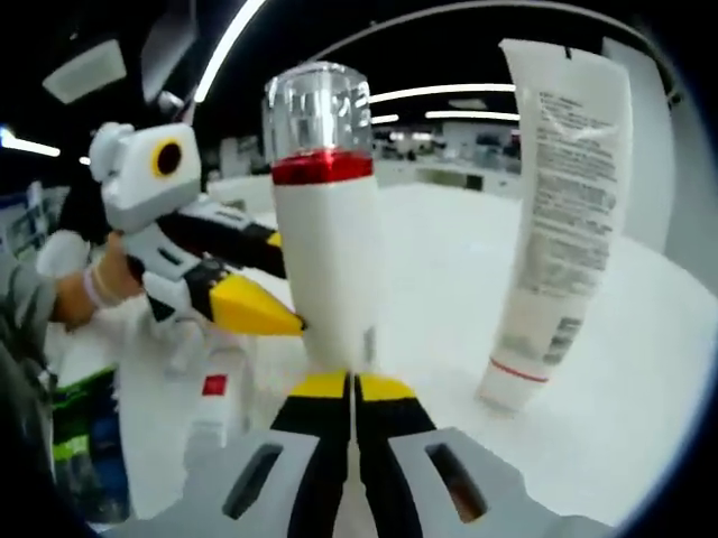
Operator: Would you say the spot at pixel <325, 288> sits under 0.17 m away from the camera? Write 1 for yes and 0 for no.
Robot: 1
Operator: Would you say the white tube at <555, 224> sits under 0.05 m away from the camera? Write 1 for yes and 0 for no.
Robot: 0
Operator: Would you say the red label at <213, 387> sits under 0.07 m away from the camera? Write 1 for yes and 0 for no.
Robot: 0
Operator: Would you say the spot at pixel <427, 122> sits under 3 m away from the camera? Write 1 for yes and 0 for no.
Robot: 0
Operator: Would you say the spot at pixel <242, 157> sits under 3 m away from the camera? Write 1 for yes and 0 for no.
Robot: 0
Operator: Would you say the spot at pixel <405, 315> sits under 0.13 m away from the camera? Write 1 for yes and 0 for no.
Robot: 0
